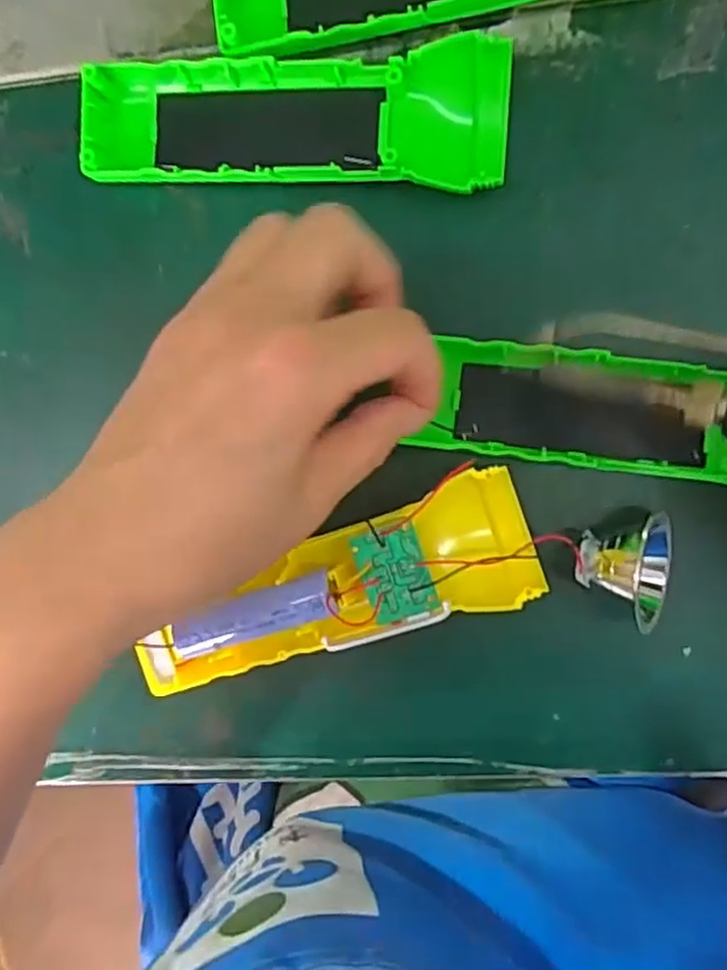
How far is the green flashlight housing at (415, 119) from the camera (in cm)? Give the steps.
Edges: (81, 100), (509, 114)
Actual size: about 16.4 cm
Size in the image = sqrt((509 - 81)^2 + (114 - 100)^2) = 428 px
Focal length: about 690 px
Distance = focal length * actual size / size in the image = 690 * 16.4 / 428 = 26.4 cm
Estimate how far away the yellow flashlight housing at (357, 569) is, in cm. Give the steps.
Edges: (136, 648), (536, 548)
Actual size: about 16.1 cm
Size in the image = sqrt((536 - 136)^2 + (648 - 548)^2) = 412 px
Distance = focal length * actual size / size in the image = 690 * 16.1 / 412 = 27.0 cm
